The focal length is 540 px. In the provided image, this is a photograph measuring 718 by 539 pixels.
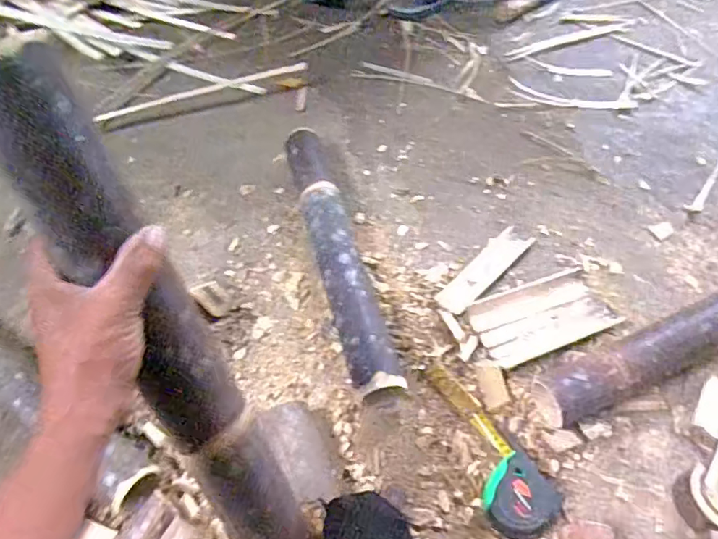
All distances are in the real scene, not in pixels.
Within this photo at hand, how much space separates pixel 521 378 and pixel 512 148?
44.3cm

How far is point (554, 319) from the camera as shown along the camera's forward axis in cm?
76.0

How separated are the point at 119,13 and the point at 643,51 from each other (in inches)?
42.68

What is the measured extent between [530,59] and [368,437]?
826 mm

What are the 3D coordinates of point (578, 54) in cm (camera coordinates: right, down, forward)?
(43.9, -43.0, 109.5)

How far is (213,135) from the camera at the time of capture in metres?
1.04

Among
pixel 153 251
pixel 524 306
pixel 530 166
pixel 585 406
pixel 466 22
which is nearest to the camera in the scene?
pixel 153 251

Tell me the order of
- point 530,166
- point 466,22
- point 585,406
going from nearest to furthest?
point 585,406 < point 530,166 < point 466,22

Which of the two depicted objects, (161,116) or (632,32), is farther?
(632,32)

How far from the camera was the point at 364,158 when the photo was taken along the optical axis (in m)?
0.97

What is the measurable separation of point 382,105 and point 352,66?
0.14 m

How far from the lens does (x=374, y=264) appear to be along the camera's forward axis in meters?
0.83

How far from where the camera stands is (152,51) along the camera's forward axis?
112.3 centimetres

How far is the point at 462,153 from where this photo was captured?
966mm

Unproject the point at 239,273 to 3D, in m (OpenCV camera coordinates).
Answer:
(-0.186, 0.006, 0.833)

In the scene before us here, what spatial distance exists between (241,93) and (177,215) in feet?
1.05

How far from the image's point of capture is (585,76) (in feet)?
3.48

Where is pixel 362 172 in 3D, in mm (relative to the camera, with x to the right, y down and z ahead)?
(6, -170, 950)

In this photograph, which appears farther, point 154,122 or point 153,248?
point 154,122

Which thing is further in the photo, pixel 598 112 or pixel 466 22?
pixel 466 22

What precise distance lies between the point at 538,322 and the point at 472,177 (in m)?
0.29

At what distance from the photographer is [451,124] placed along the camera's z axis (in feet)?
3.32

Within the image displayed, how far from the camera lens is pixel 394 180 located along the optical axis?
942 millimetres
